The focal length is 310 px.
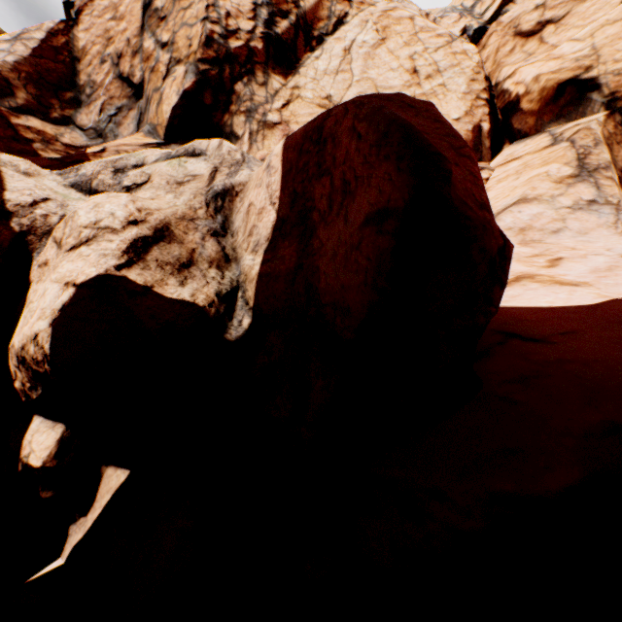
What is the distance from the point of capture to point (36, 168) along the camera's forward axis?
319 inches

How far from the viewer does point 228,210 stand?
18.5 ft

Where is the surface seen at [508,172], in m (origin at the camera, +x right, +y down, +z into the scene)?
(7.28, -5.10, 11.45)

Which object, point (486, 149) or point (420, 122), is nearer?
point (420, 122)

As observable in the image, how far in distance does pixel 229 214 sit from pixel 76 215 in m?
2.28

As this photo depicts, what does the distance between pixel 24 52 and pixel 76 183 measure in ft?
50.7

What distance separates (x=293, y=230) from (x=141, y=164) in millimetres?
5973

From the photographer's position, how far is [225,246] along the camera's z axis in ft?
17.7

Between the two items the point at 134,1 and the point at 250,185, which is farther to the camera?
the point at 134,1

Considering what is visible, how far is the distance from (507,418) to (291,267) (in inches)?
115

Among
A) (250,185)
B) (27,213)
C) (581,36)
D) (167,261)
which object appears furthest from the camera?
(581,36)

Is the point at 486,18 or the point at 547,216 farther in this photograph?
the point at 486,18

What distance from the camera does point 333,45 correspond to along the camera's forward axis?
1623cm

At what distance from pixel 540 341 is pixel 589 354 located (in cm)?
50

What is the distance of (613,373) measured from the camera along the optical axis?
3322 mm

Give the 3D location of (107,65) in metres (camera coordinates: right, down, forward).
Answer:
(-11.16, -13.45, 17.05)

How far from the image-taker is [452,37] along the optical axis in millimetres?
16172

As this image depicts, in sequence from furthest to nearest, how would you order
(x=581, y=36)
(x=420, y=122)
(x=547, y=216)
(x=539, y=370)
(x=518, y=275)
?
(x=581, y=36)
(x=547, y=216)
(x=518, y=275)
(x=539, y=370)
(x=420, y=122)

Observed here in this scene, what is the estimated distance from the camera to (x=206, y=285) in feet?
16.0

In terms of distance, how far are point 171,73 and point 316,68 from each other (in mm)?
6980

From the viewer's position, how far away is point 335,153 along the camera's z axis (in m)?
3.70

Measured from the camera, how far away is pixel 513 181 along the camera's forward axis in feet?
34.3

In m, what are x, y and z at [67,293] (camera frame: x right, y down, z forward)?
(-3.08, -0.23, 3.94)
